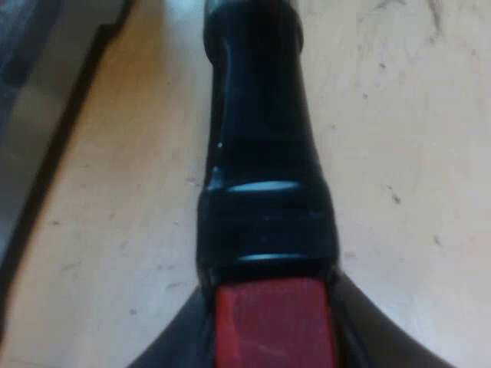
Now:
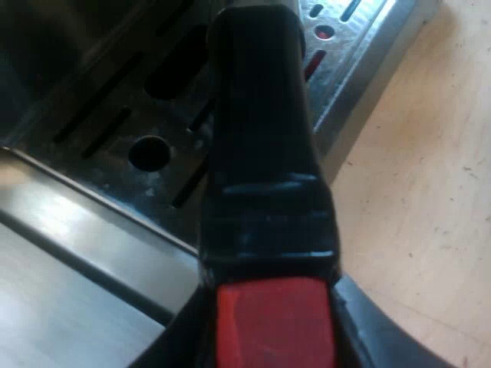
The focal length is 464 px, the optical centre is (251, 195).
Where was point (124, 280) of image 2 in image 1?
out of view
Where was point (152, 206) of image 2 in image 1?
out of view
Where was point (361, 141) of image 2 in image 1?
[69, 191]
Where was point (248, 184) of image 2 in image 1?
moved
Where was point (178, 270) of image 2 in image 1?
out of view
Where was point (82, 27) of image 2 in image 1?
out of view
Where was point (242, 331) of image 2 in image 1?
moved
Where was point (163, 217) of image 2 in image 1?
out of view
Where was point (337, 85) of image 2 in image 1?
out of view
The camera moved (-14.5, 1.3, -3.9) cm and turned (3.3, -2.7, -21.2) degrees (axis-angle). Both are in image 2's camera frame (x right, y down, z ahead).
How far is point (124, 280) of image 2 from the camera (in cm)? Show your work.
In image 1: out of view, so can't triangulate
Depth by eye ≈ 18.5 cm
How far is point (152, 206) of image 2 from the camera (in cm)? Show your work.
In image 1: out of view, so can't triangulate
Depth by eye ≈ 19.5 cm
